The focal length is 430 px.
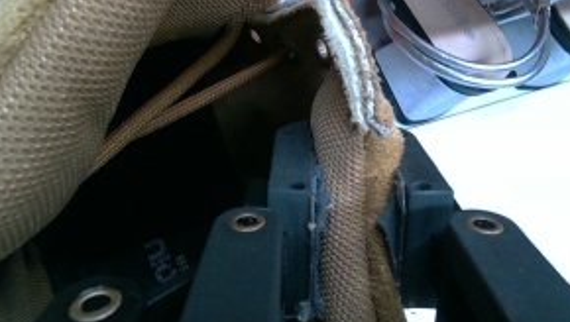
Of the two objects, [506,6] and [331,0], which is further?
[506,6]

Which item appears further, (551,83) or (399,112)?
(551,83)

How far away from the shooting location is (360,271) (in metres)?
0.078

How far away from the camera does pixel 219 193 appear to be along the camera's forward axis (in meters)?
0.163

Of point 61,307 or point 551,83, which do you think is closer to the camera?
point 61,307

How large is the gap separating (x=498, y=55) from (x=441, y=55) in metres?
0.048

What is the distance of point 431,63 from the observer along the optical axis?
0.600ft

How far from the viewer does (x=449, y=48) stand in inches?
7.91

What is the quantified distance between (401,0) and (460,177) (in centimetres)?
11.7

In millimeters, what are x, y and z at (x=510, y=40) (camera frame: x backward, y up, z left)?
(-228, 68, -126)

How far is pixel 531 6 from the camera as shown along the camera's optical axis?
20.0 cm

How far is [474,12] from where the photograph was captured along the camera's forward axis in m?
0.217

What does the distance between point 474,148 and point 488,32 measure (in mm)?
83

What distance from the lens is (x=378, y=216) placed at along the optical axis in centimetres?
8.3

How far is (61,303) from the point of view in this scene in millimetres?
60

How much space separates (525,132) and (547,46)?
98mm

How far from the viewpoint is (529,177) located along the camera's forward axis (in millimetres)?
278

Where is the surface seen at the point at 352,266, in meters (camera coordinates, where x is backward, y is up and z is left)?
(-0.078, -0.019, -0.012)

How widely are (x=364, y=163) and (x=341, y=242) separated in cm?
1.6

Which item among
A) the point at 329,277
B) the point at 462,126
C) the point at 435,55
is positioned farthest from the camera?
the point at 462,126

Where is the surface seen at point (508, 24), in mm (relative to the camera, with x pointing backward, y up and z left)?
(-235, 79, -129)

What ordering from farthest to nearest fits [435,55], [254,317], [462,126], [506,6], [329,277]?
[462,126] → [506,6] → [435,55] → [329,277] → [254,317]

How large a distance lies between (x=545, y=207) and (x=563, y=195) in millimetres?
20
